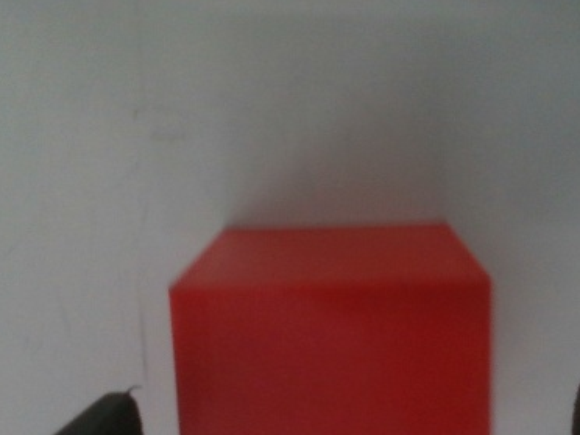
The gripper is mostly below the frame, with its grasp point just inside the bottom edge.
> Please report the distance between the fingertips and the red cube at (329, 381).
about 0.011m
